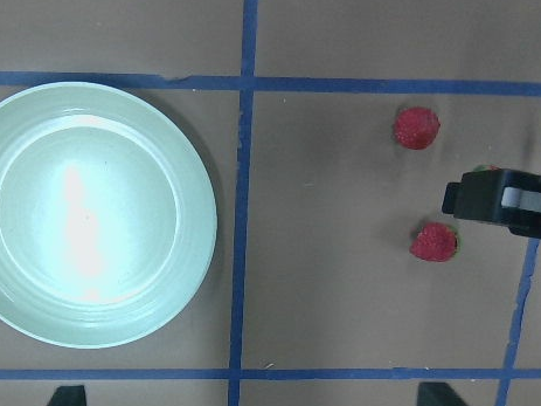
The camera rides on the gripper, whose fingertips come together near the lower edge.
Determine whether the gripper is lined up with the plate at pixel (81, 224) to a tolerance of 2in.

No

